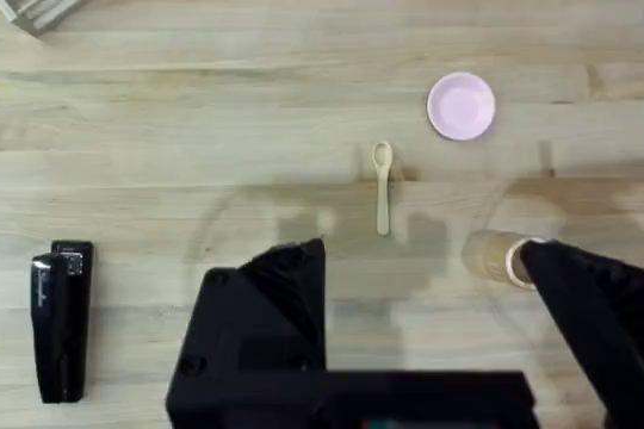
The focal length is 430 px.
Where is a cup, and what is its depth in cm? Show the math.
Location: (495, 255)
Edge pixels: (495, 280), (506, 232)
Apparent size = sqrt((506 - 495)^2 + (280 - 232)^2) = 49 px
Actual size ≈ 5.7 cm
Distance = focal length * actual size / apparent size = 430 * 5.7 / 49 = 50.0 cm
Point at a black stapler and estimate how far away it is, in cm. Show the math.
Location: (61, 321)
Edge pixels: (58, 402), (63, 241)
Apparent size = sqrt((63 - 58)^2 + (402 - 241)^2) = 161 px
Actual size ≈ 17.0 cm
Distance = focal length * actual size / apparent size = 430 * 17.0 / 161 = 45.4 cm
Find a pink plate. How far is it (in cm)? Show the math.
Location: (460, 105)
Edge pixels: (427, 106), (495, 106)
Apparent size = 495 - 427 = 68 px
Actual size ≈ 7.9 cm
Distance = focal length * actual size / apparent size = 430 * 7.9 / 68 = 50.0 cm
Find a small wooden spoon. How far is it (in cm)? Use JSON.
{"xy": [383, 192], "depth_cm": 50.8}
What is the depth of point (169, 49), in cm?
50.1
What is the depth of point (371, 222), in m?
0.510
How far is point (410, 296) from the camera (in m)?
0.512
